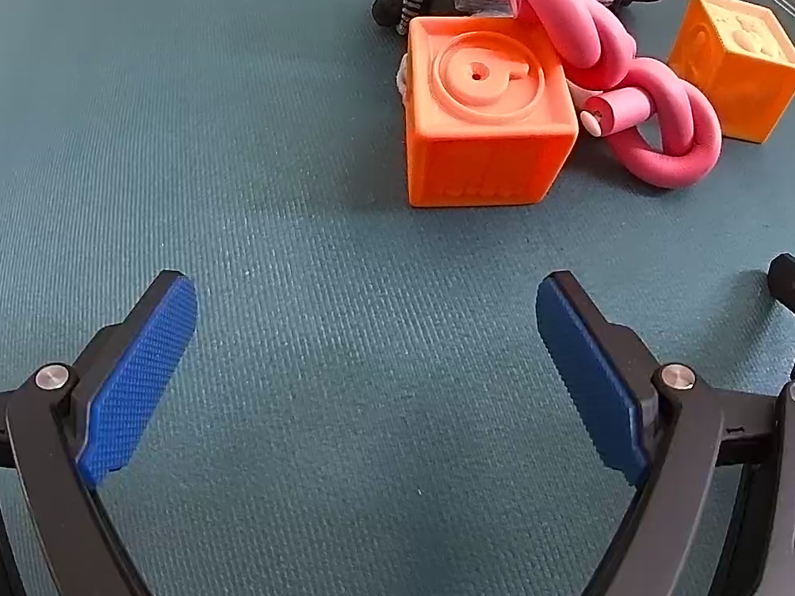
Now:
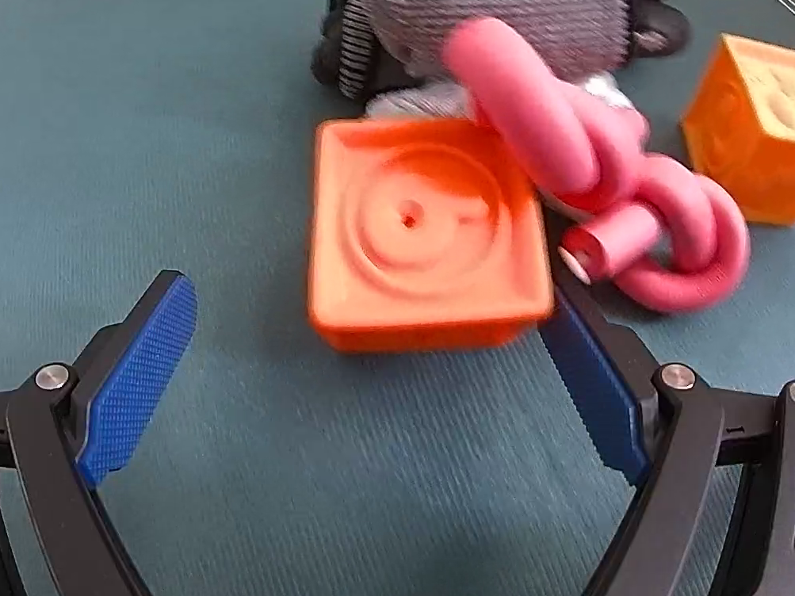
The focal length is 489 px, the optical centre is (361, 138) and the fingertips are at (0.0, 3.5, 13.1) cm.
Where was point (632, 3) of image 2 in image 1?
out of view
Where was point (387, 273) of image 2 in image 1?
[466, 106]
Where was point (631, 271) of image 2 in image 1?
[627, 147]
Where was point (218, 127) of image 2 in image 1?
[267, 80]
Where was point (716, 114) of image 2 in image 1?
[691, 50]
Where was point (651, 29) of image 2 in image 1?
out of view
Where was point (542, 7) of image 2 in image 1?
out of view
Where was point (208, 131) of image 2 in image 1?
[258, 84]
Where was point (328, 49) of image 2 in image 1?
out of view
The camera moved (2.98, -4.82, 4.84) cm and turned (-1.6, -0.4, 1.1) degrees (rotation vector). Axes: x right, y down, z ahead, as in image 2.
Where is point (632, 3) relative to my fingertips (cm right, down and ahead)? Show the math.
Match in image 1: out of view, so can't triangulate
Estimated depth ≈ 14.5 cm
Right of the camera ≈ 9.3 cm
Down from the camera ≈ -4.6 cm
From the fingertips = (right, down, depth) - fingertips = (9.3, -4.6, 14.5) - (0.0, 3.5, 13.1) = (9.3, -8.1, 1.4) cm
Is that point where the fingertips would close? no
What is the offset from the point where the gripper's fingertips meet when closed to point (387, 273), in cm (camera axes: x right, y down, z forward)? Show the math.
Match in image 1: (466, 106)
Lens distortion: small
Without the rotation = (466, 106) rotated by (1.6, 0.4, -1.1) degrees = (469, 90)
Parallax in y = 90 - 273 = -183 px
Pixels from centre = 90 - 138 = -48 px
Depth = (focal length · move down - pixels from centre · move ahead) / parallax = (489 · (-4.82) - (-48) · 4.84) / (-183) = (-2356.98 - (-232.32)) / (-183) = -2124.66 / (-183) = 11.6 cm
Right of the camera = (x - centre x) · depth / focal length = (387 - 361) · 11.6 / 489 = 0.6 cm
Down from the camera = (y - centre y) · depth / focal length = (273 - 138) · 11.6 / 489 = 3.2 cm
From the fingertips = (right, down, depth) - fingertips = (0.6, 3.2, 11.6) - (0.0, 3.5, 13.1) = (0.6, -0.3, -1.5) cm
Is that point where the fingertips would close? yes
